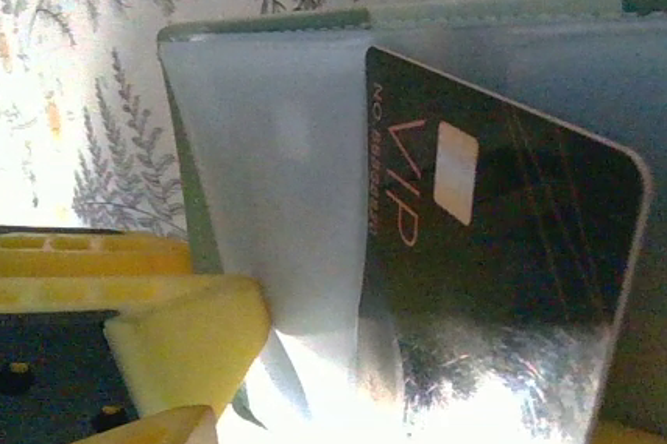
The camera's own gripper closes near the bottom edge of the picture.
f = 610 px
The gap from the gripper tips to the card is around 0.044m.
